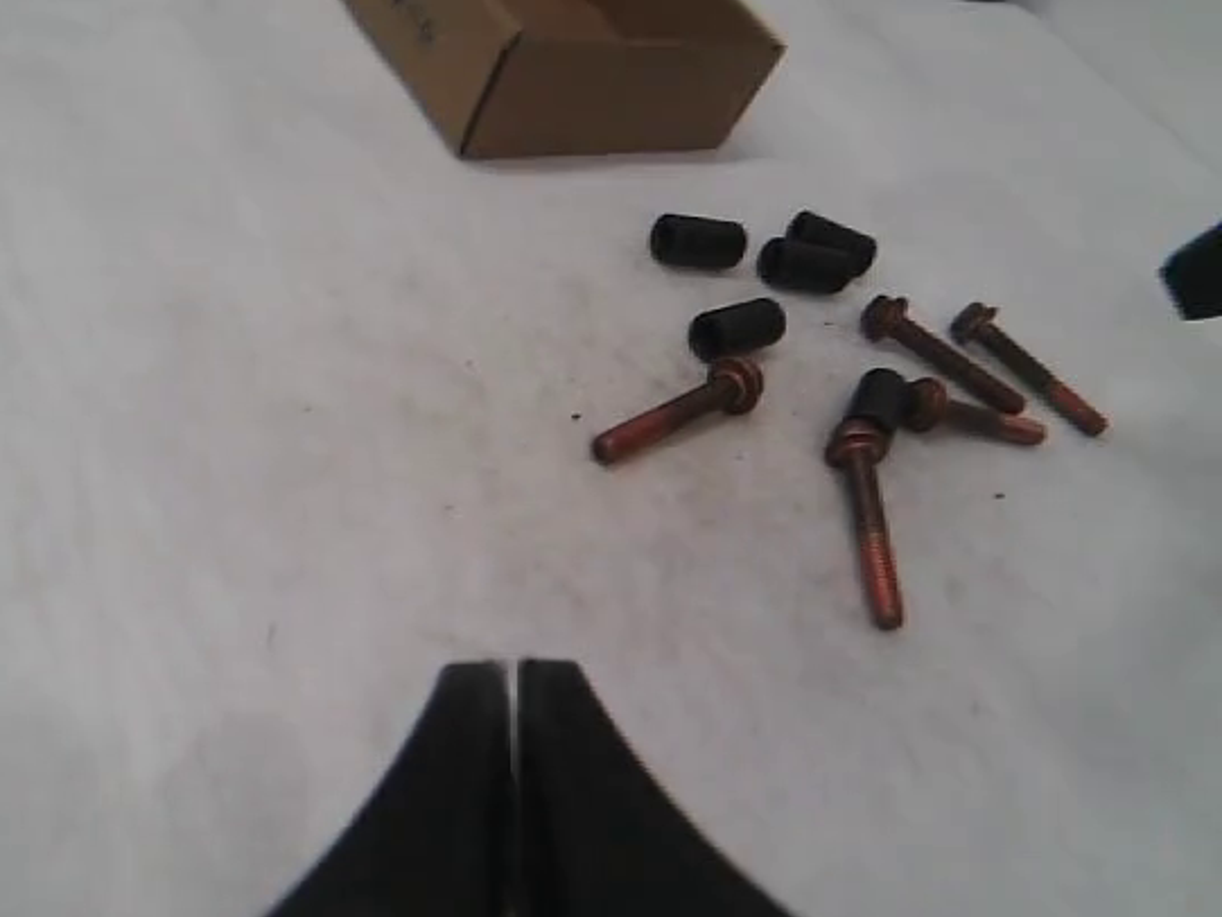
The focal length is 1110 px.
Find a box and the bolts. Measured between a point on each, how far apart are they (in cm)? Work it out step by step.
Box: at (547, 44), depth ~ 38.0 cm
Bolts: at (681, 418), depth ~ 35.1 cm
Offset in the image plane ~ 13.4 cm
Depth offset = 38.0 - 35.1 = 2.9 cm
Total distance = sqrt(offset in the image plane**2 + depth offset**2) = sqrt(13.4**2 + 2.9**2) = 13.7 cm
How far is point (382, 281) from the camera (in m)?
0.344
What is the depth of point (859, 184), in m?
0.527
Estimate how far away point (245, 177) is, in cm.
34.9
